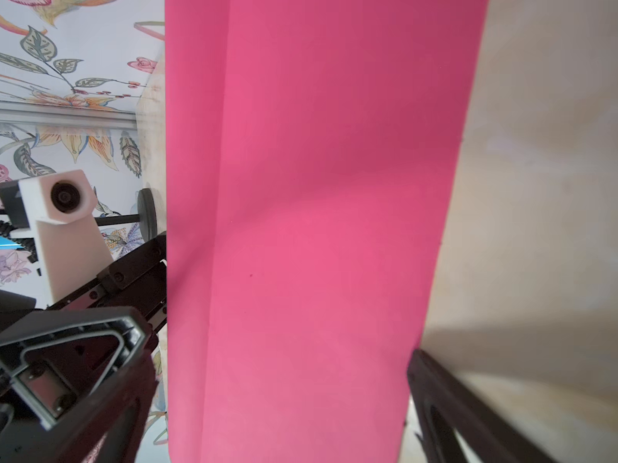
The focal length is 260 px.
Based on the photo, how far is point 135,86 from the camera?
419 mm

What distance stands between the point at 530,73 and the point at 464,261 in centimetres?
4.8

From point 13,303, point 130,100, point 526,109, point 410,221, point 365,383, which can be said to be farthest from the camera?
point 130,100

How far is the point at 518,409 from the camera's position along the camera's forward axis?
0.080m

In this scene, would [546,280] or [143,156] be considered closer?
[546,280]

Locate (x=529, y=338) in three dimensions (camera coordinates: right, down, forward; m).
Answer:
(0.057, 0.026, 0.076)

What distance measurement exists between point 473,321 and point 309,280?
2.46 inches

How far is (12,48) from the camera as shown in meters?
0.275

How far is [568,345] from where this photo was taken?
7.1 cm

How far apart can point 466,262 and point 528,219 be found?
1.9 centimetres

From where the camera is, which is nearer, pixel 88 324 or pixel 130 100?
pixel 88 324

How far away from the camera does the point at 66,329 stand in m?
0.115

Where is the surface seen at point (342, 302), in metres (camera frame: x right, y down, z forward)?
(0.014, 0.028, 0.115)

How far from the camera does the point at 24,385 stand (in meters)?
0.115

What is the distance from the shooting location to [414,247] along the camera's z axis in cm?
9.3

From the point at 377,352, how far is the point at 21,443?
27.9 centimetres

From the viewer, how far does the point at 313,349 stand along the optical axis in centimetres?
13.0

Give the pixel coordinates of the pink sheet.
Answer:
(319, 240)
